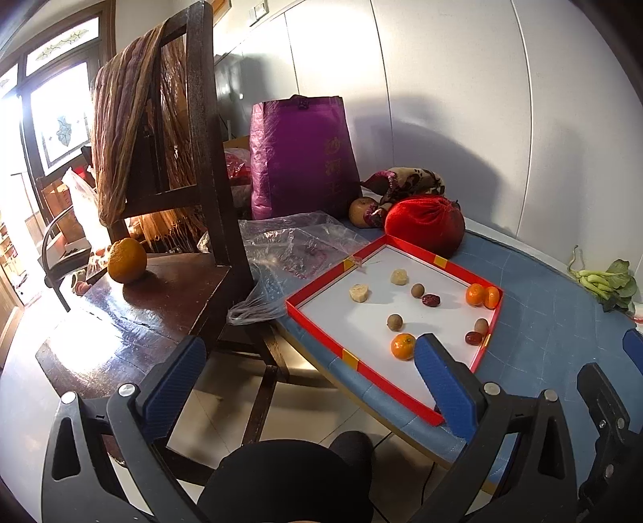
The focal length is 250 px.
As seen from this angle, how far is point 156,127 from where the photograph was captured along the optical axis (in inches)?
12.93

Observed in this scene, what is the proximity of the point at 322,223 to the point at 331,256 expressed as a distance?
0.111 meters

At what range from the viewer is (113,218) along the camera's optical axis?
37.9 cm

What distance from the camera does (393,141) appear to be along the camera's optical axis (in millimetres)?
618

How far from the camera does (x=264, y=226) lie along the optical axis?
0.523 metres

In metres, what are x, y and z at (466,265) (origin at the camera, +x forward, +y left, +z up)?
(0.418, -0.308, -0.005)

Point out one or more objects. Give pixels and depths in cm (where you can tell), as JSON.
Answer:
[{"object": "purple bag", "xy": [302, 161], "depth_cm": 49.2}, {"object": "dark wooden chair", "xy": [201, 161], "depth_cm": 32.3}, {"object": "clear plastic bag", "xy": [297, 241]}, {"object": "red pouch", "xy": [426, 225], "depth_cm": 43.4}, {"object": "red-rimmed white tray", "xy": [322, 336], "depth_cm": 30.8}, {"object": "large orange", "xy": [127, 260], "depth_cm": 36.8}]

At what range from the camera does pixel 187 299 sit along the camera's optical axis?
0.333 metres

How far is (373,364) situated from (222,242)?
282 mm

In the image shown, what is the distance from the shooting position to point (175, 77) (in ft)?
1.068

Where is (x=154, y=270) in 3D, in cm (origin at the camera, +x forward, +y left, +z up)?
(42.5, 31.2, -1.4)

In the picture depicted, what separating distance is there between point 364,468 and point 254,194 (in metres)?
0.671

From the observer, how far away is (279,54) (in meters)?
0.743

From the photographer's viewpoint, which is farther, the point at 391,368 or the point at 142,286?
the point at 142,286

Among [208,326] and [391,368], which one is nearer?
[391,368]

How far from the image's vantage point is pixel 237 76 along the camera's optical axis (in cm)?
102.4

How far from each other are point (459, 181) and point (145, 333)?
0.725 metres

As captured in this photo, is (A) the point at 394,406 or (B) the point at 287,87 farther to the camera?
(B) the point at 287,87
